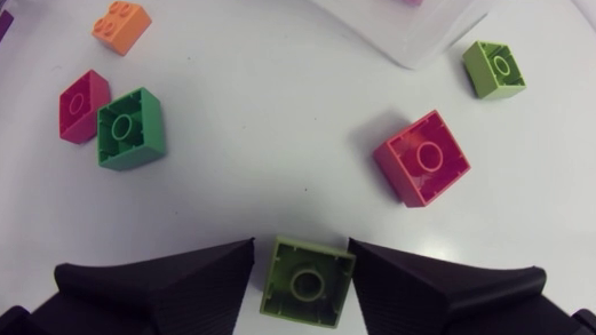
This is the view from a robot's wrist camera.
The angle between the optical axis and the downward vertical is 10 deg.
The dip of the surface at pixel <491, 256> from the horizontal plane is 0 deg.
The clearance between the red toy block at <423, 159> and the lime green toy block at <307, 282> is 3.1 cm.
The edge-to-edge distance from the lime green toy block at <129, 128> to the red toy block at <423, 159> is 9.8 cm.
